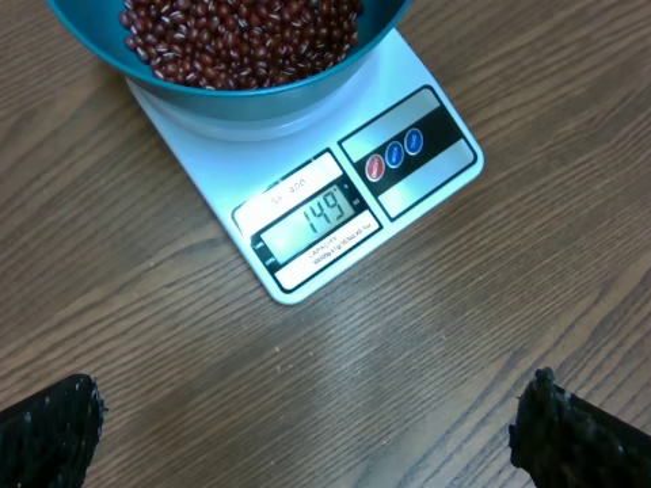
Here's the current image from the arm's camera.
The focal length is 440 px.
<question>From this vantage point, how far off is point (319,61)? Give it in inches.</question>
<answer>Approx. 8.9 inches</answer>
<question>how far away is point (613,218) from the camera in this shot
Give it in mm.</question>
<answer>Approx. 284 millimetres</answer>
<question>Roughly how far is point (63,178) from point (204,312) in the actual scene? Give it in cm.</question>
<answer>Approx. 11.6 centimetres</answer>
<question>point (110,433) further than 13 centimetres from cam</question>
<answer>Yes</answer>
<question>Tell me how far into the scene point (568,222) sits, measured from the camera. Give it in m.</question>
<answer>Approx. 0.281 metres</answer>
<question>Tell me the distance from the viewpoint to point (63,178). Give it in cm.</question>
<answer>Approx. 25.6 centimetres</answer>
